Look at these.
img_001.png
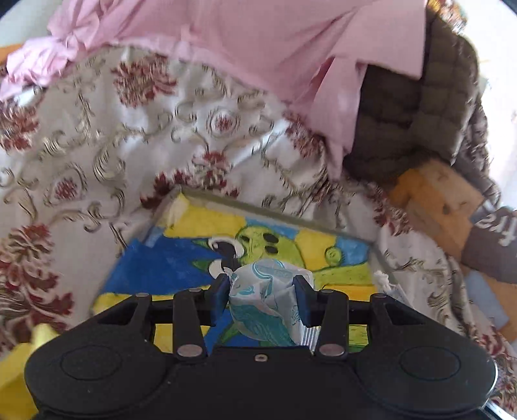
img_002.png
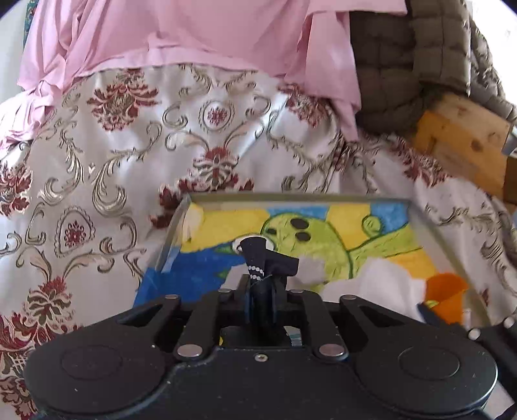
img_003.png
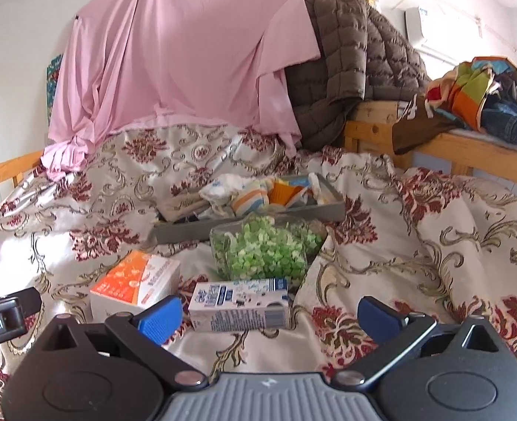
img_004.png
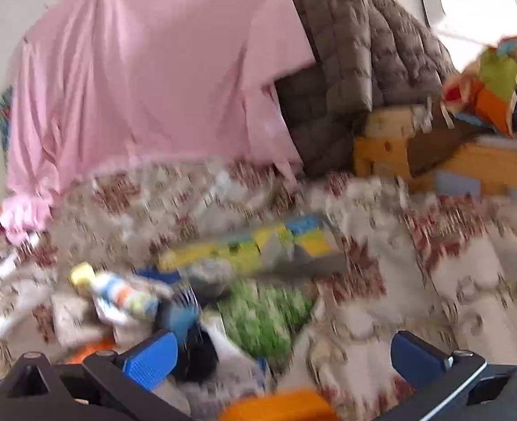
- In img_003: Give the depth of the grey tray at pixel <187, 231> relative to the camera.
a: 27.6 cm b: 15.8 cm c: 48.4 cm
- c: 48.4 cm
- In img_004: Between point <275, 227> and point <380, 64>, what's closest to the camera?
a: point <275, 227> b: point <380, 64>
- a: point <275, 227>
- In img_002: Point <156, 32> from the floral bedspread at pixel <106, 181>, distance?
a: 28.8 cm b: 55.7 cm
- b: 55.7 cm
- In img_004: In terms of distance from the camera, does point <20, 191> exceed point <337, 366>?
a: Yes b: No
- a: Yes
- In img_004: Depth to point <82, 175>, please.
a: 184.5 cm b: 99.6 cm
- b: 99.6 cm
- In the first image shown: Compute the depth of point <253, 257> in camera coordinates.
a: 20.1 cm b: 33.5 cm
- b: 33.5 cm
